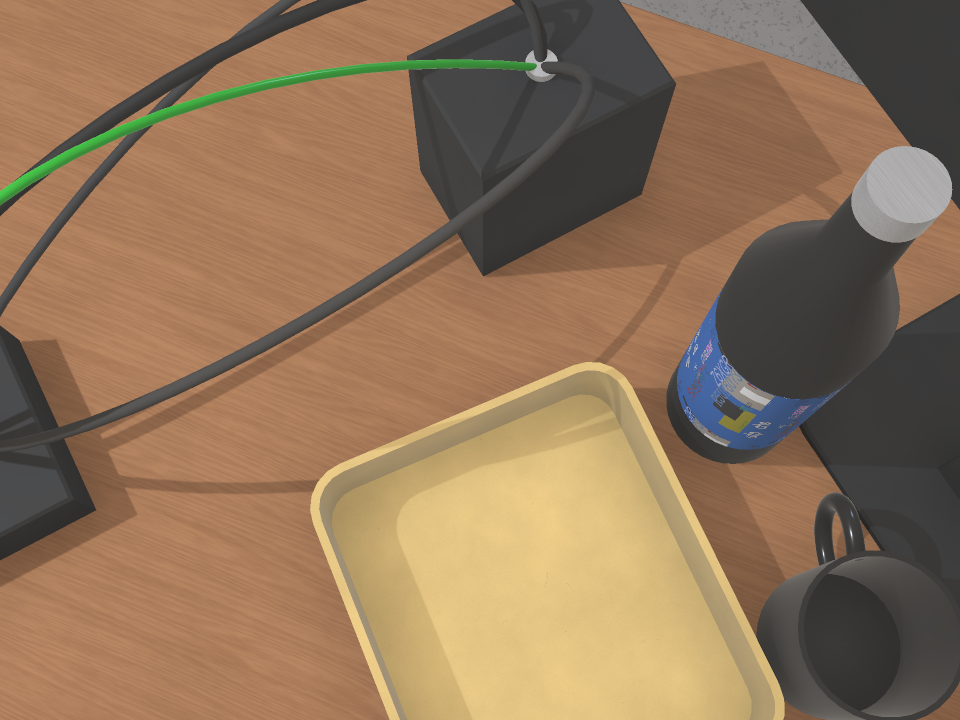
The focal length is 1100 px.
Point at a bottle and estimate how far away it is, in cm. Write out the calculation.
Pixel: (803, 313)
Opposite edges: (757, 239), (867, 365)
Apparent size = √((867 - 757)² + (365 - 239)²) = 167 px
Physical size ≈ 7.4 cm
Distance = focal length × physical size / apparent size = 1100 × 7.4 / 167 = 48.7 cm
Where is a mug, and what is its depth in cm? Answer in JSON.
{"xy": [861, 630], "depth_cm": 63.3}
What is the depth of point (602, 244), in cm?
70.8
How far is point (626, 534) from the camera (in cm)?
65.0
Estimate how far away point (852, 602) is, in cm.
63.7
